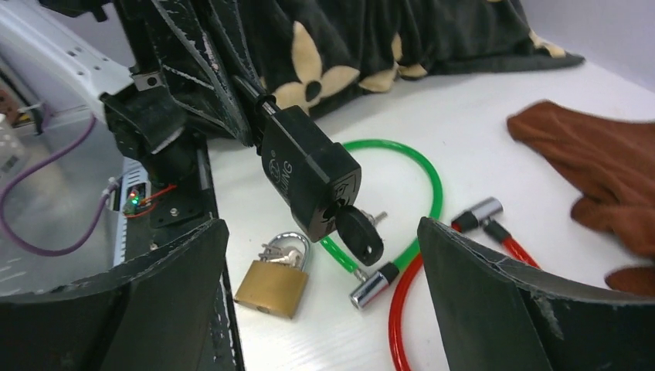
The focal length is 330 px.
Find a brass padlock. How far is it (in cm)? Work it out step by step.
Position in the image: (269, 293)
Endpoints: (252, 262), (306, 283)
Span in pixels = √((306 − 252)² + (283 − 262)²) = 58 px
Actual span ≈ 6.7 cm
Distance = focal length × actual span ÷ span in pixels = 330 × 6.7 ÷ 58 = 38.1 cm
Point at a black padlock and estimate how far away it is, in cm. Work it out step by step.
Position in the image: (312, 170)
Endpoints: (273, 111), (338, 210)
Span in pixels = √((338 − 273)² + (210 − 111)²) = 118 px
Actual span ≈ 5.5 cm
Distance = focal length × actual span ÷ span in pixels = 330 × 5.5 ÷ 118 = 15.4 cm
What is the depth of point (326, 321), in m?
0.34
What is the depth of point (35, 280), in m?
0.41
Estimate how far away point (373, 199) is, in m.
0.44
